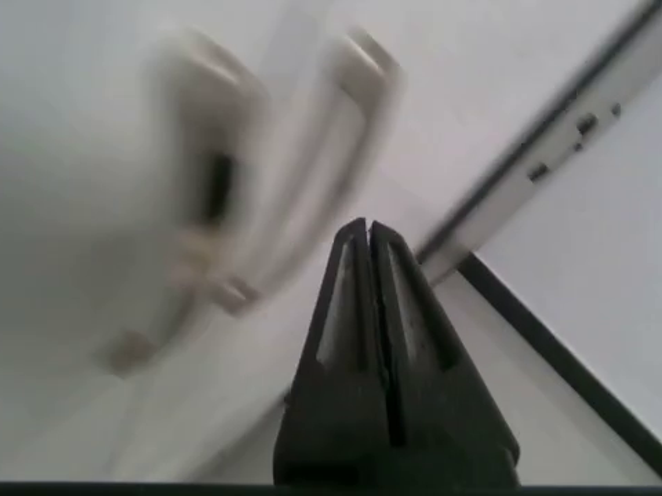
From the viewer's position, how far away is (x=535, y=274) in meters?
1.108

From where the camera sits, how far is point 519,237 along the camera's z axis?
1.103 m

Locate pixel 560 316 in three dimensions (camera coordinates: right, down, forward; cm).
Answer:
(56.8, 16.9, 110.1)

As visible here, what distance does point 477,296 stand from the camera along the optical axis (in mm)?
1174

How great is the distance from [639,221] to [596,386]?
42.5 centimetres

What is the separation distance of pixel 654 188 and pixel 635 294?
24.1 cm

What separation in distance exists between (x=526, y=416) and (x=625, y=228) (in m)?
0.469

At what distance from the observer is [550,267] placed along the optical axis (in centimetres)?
108.1

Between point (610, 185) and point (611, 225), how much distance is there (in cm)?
8.9

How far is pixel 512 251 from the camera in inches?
44.31

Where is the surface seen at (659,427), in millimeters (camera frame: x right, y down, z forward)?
(764, 419, 1020)

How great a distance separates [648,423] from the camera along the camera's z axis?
1.041 m

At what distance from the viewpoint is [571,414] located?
3.493 ft

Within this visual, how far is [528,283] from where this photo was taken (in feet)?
3.687

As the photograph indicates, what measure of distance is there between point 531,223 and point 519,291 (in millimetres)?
183

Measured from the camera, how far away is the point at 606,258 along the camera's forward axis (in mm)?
1004

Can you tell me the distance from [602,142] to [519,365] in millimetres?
543

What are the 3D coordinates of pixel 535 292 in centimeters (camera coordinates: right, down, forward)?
(51.5, 11.3, 112.2)
